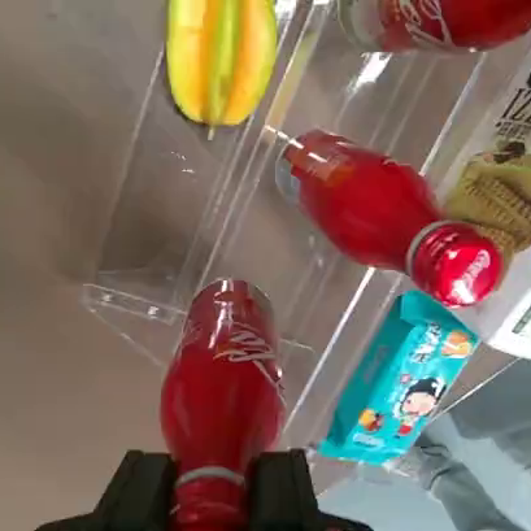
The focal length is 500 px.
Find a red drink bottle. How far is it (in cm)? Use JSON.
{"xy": [381, 25], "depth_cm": 25.0}
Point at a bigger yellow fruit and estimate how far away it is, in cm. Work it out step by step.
Position in the image: (220, 39)
Edge pixels: (168, 63), (274, 63)
Apparent span = 274 - 168 = 106 px
True span ~ 6.9 cm
Depth = focal length * true span / apparent span = 500 * 6.9 / 106 = 32.5 cm
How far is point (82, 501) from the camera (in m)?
0.532
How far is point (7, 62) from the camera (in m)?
0.341
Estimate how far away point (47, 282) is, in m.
0.416
